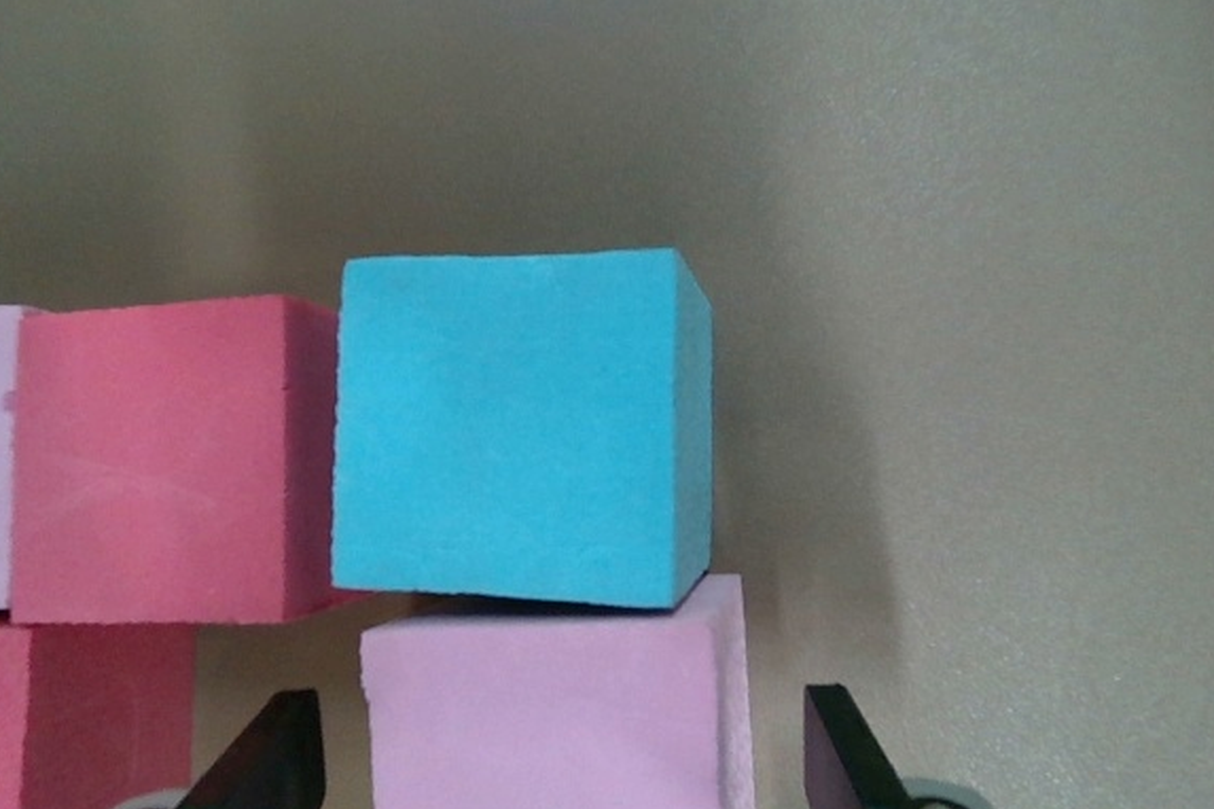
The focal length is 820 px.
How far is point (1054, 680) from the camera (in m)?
0.171
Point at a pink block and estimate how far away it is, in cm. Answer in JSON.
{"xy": [174, 424], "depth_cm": 14.9}
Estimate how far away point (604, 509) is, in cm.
13.3
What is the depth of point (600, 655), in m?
0.131
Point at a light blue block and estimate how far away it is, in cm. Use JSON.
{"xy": [526, 397], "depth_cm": 13.8}
